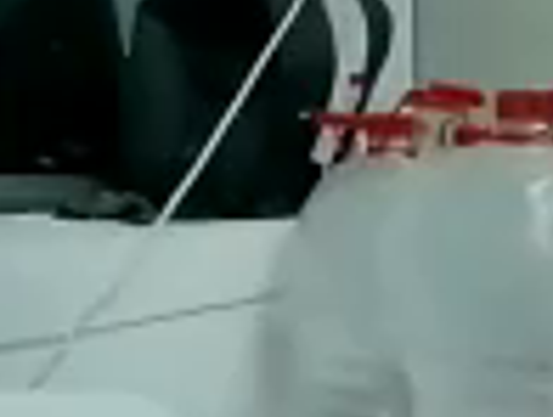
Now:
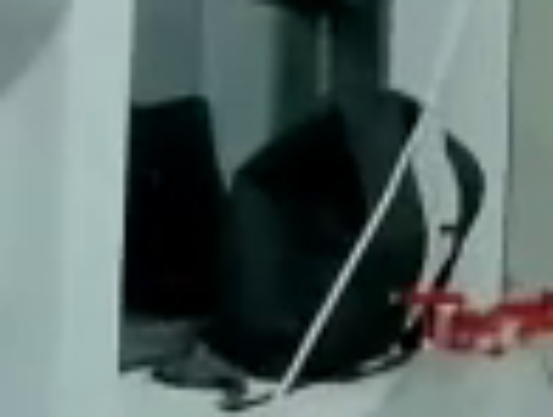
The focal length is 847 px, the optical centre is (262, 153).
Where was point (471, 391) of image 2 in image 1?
[384, 198]
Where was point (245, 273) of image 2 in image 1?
[147, 110]
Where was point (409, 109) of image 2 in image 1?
out of view
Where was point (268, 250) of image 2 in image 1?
[170, 86]
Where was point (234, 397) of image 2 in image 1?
[135, 215]
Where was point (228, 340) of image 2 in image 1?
[131, 178]
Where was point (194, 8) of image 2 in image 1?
out of view
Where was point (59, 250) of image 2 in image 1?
out of view
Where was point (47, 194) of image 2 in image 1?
out of view
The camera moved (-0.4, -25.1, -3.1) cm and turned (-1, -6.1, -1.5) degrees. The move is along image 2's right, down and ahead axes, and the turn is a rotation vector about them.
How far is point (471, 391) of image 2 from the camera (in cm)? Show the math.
In image 1: (384, 198)
Lens distortion: too large to triangulate
Depth: about 92.3 cm
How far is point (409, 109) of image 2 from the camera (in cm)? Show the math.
In image 1: out of view, so can't triangulate
Depth: about 116.8 cm
